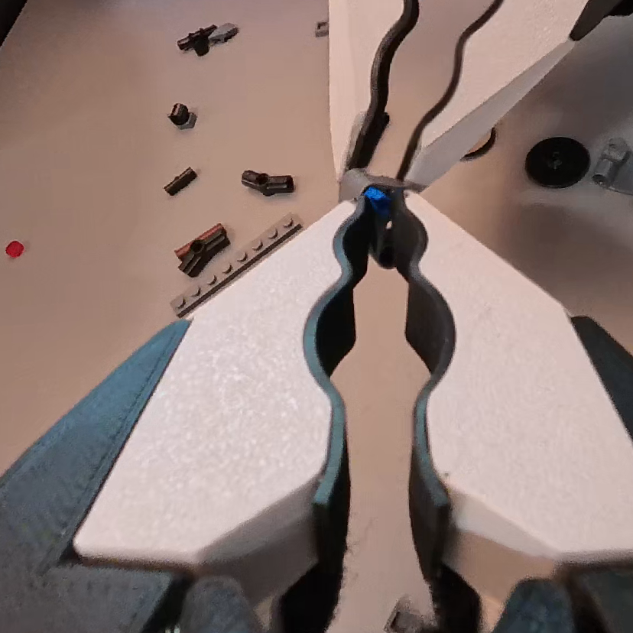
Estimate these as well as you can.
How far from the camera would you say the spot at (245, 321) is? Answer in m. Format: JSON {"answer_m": 0.097}
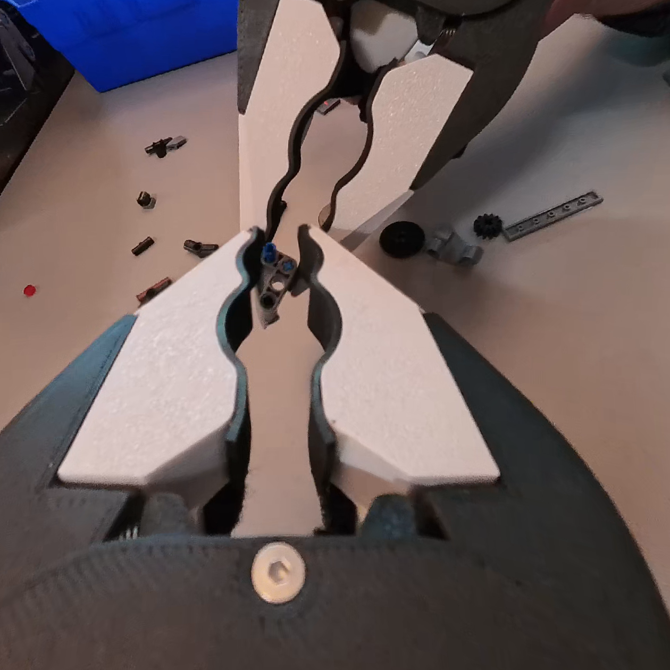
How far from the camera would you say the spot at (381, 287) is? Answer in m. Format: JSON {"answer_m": 0.105}
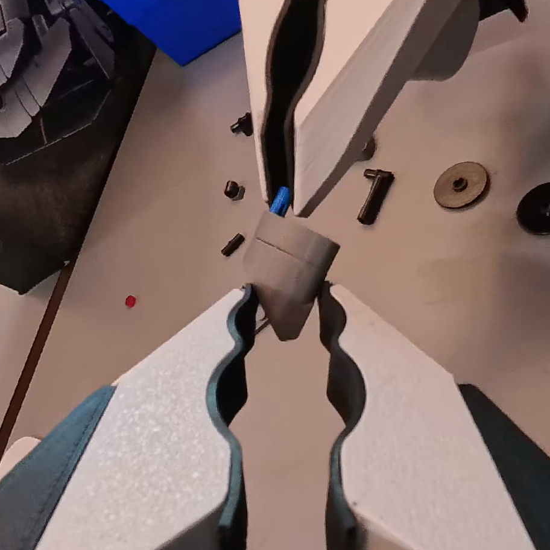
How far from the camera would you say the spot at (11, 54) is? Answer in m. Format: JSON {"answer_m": 0.402}
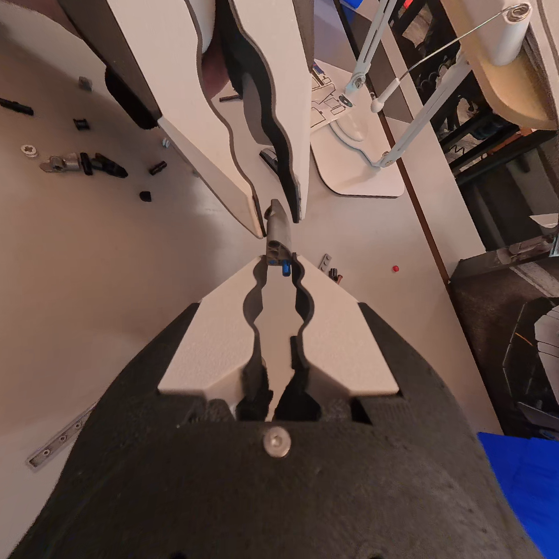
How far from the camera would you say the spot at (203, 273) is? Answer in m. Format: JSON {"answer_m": 0.196}
